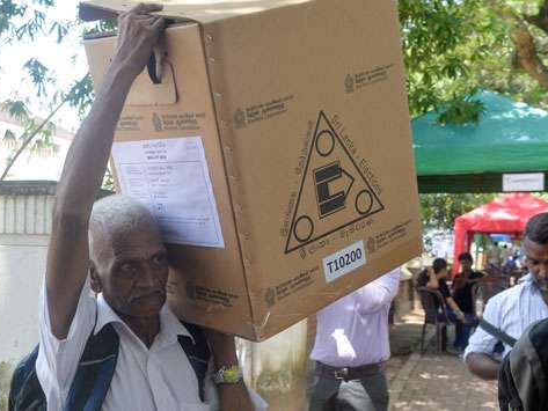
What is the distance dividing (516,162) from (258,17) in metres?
4.83

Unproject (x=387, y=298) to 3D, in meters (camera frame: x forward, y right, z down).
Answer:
(4.44, 0.63, 0.52)

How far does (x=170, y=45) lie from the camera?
5.71ft

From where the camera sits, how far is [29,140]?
537 centimetres

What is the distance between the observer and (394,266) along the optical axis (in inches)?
82.0

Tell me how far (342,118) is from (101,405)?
862 mm

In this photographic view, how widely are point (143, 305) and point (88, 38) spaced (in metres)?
0.69

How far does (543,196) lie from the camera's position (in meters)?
28.9

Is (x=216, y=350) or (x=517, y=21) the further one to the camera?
(x=517, y=21)

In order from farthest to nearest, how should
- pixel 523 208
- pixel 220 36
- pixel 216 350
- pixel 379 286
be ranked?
1. pixel 523 208
2. pixel 379 286
3. pixel 216 350
4. pixel 220 36

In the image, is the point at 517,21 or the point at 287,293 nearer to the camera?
the point at 287,293

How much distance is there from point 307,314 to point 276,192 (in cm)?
31

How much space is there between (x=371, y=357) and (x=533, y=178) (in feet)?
10.1

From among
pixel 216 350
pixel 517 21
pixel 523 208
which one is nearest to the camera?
pixel 216 350

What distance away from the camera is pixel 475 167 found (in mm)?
6255

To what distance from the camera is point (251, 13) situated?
67.7 inches

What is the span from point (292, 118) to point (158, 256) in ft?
1.51

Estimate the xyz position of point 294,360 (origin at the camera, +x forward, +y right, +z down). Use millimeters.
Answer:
(5655, 147, 1095)

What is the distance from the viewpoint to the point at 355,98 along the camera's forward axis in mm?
1931

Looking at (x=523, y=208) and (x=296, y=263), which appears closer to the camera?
(x=296, y=263)

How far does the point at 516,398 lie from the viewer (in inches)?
76.2

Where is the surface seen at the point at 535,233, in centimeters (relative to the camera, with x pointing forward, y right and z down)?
(321, 106, 11)

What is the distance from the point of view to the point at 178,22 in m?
1.73
